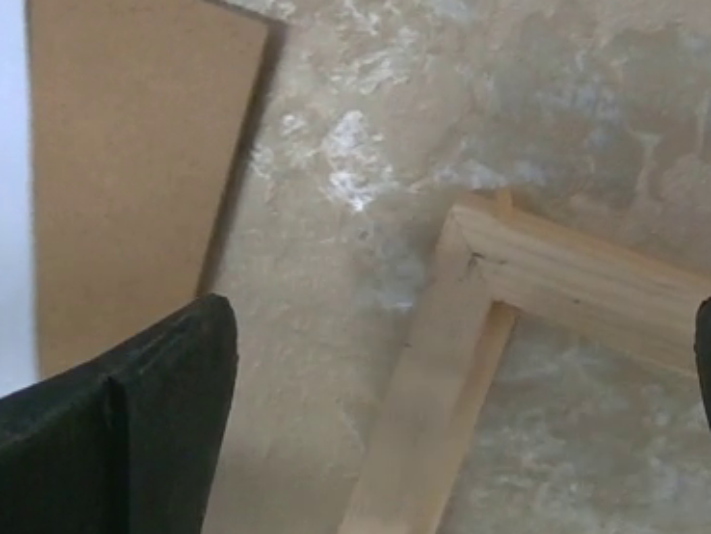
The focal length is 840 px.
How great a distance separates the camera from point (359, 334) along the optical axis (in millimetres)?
195

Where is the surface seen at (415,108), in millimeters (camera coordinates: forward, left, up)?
(179, -13, 34)

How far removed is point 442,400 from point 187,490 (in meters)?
0.060

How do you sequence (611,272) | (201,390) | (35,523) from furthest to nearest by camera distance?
1. (611,272)
2. (201,390)
3. (35,523)

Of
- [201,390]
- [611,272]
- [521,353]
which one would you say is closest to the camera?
[201,390]

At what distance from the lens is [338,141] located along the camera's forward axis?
0.186 meters

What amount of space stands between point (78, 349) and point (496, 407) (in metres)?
0.104

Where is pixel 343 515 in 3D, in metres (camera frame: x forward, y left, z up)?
(0.207, 0.002, -0.060)

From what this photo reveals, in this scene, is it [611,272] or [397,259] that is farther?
[397,259]

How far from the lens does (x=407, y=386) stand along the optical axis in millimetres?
174

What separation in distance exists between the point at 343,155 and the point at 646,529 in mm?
109

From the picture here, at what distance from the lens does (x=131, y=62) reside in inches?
7.69

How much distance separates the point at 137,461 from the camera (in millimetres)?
111

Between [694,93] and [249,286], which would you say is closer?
[694,93]

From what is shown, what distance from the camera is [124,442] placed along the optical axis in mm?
106

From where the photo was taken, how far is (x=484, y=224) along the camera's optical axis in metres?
0.162

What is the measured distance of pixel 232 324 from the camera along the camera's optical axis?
0.152 meters

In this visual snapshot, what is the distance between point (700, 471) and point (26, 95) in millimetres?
176

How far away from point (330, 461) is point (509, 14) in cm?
11.1

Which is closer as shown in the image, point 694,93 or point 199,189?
point 694,93

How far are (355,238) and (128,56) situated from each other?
0.215ft

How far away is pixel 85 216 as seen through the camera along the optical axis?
0.208 metres

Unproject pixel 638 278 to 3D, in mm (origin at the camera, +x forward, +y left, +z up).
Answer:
(155, -54, -2)
